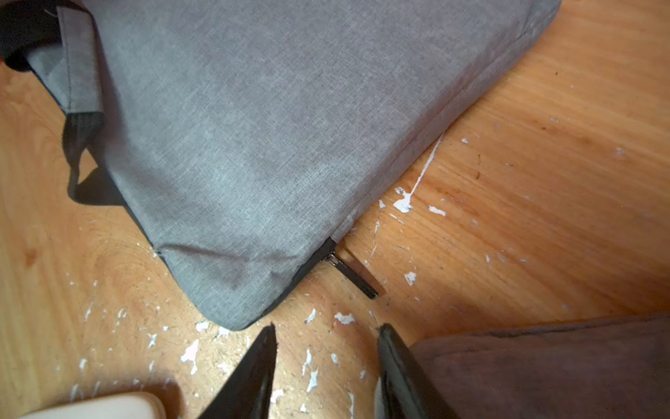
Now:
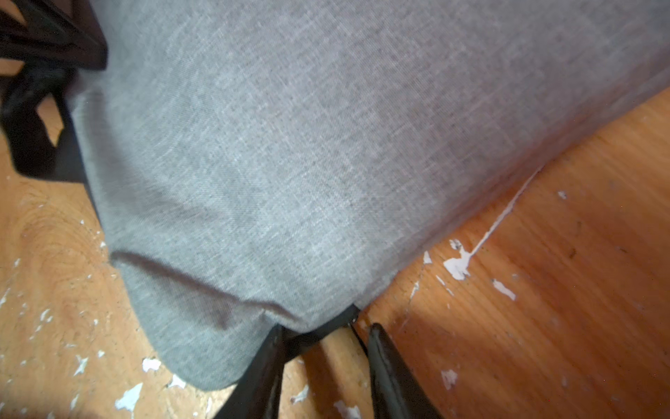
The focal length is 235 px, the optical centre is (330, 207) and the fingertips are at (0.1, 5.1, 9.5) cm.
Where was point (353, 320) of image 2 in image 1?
[333, 251]
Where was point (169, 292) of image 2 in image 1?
[200, 262]
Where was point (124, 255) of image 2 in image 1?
[167, 246]
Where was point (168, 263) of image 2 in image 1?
[197, 246]
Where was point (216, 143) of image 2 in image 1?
[226, 158]
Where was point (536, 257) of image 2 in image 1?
[454, 184]
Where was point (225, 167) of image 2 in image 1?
[234, 171]
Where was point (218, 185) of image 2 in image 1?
[228, 185]
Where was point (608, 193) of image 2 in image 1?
[494, 131]
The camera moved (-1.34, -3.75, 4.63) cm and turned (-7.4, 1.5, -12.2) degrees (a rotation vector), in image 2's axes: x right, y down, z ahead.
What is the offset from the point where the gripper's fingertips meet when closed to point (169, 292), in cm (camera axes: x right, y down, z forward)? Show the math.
Match in image 1: (200, 262)
Lens distortion: small
With the camera's turn undone = (200, 262) rotated by (7.4, -1.5, 12.2) degrees = (188, 202)
Shift in y = 202 - 292 = -90 px
Pixels from centre = 202 - 207 = -5 px
Depth = (focal length * move down - pixels from centre * move ahead) / shift = (235 * (-3.75) - (-5) * 4.63) / (-90) = (-881.25 - (-23.15)) / (-90) = -858.1 / (-90) = 9.5 cm
Right of the camera ≈ -6.5 cm
Down from the camera ≈ 3.2 cm
From the fingertips = (right, down, depth) - fingertips = (-6.5, 3.2, 9.5) - (0.1, 5.1, 9.5) = (-6.6, -1.9, 0.0) cm
Between the fingers? no
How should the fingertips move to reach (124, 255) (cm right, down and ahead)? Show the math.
Match in image 1: (167, 246)
Lens distortion: small
With the camera's turn undone = (167, 246) rotated by (7.4, -1.5, 12.2) degrees = (157, 180)
Shift in y = 180 - 255 = -75 px
Pixels from centre = 180 - 207 = -27 px
Depth = (focal length * move down - pixels from centre * move ahead) / shift = (235 * (-3.75) - (-27) * 4.63) / (-75) = (-881.25 - (-125.01)) / (-75) = -756.24 / (-75) = 10.1 cm
Right of the camera ≈ -8.9 cm
Down from the camera ≈ 1.9 cm
From the fingertips = (right, down, depth) - fingertips = (-8.9, 1.9, 10.1) - (0.1, 5.1, 9.5) = (-9.0, -3.2, 0.6) cm
Between the fingers? no
